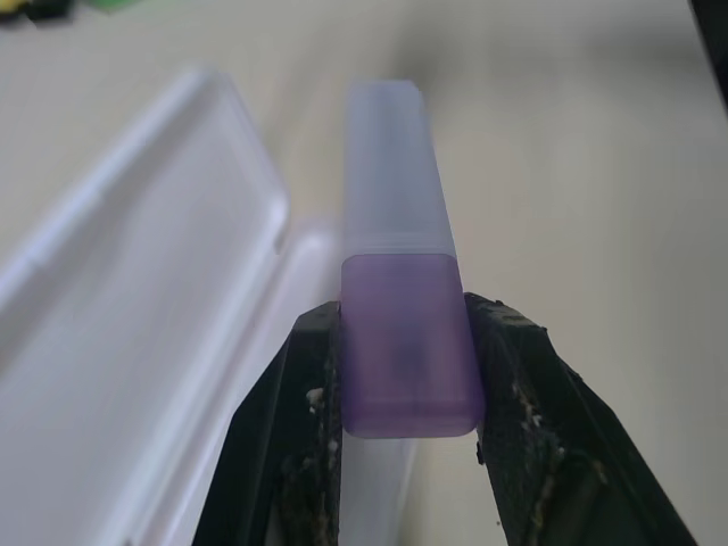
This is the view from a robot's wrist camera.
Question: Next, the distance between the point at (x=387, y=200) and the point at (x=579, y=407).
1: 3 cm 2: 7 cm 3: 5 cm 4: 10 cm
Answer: 2

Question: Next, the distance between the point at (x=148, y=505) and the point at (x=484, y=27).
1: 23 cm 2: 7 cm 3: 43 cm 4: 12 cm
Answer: 3

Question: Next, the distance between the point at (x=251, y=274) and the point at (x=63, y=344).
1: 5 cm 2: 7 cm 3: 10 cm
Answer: 3

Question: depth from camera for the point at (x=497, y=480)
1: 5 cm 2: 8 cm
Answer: 2

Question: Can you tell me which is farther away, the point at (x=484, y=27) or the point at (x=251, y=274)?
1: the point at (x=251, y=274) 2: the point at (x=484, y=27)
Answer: 2

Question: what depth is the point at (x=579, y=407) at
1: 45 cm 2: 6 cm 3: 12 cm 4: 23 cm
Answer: 2

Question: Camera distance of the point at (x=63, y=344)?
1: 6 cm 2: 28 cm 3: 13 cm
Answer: 3

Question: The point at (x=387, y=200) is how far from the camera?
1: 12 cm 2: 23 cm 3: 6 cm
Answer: 1

